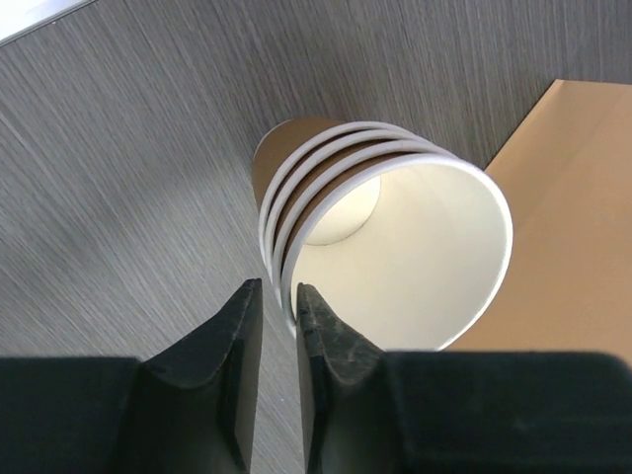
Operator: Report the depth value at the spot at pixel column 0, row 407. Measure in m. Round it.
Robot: That's 0.03 m.
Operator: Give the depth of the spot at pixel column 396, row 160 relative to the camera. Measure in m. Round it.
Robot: 0.13 m or so.
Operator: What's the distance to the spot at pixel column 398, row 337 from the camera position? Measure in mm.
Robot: 181 mm from the camera.
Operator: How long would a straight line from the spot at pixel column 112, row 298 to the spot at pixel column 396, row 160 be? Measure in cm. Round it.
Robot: Around 21 cm, point to point.
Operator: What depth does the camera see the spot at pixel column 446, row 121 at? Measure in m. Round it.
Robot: I'd estimate 0.29 m.
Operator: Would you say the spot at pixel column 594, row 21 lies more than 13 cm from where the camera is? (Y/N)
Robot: Y.
